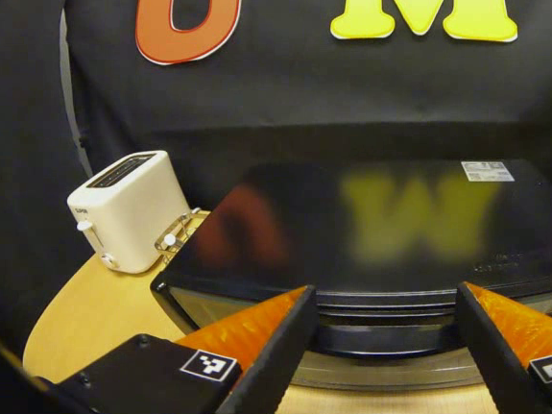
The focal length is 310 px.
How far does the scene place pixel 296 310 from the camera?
0.131 meters

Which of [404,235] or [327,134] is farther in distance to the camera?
[327,134]

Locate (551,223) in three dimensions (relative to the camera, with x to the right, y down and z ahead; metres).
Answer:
(0.180, 0.020, 0.145)

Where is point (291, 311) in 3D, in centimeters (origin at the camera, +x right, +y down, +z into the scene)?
(0.3, 5.3, 13.1)

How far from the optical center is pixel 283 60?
18.04 inches

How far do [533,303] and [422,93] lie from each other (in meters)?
0.414

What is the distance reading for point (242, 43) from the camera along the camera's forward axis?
467 millimetres

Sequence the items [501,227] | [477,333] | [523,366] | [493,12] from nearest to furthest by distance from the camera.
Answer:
[523,366], [477,333], [501,227], [493,12]

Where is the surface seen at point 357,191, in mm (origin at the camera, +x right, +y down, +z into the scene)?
(65, -14, 239)

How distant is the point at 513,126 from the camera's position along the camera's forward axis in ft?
1.250

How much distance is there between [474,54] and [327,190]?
1.239 feet

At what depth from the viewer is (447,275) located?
0.142 metres

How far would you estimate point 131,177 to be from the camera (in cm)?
43.9

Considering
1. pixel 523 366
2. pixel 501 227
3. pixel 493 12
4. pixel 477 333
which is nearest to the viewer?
pixel 523 366

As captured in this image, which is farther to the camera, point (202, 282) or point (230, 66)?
point (230, 66)

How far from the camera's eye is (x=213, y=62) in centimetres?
49.6

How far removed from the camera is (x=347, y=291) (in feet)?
0.505

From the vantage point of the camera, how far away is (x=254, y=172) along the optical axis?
1.026 ft

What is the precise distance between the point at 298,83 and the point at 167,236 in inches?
13.17

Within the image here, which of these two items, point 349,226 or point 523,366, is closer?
point 523,366

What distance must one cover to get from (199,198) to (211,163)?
0.100m

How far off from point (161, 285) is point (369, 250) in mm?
138

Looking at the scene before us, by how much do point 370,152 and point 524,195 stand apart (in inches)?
12.65
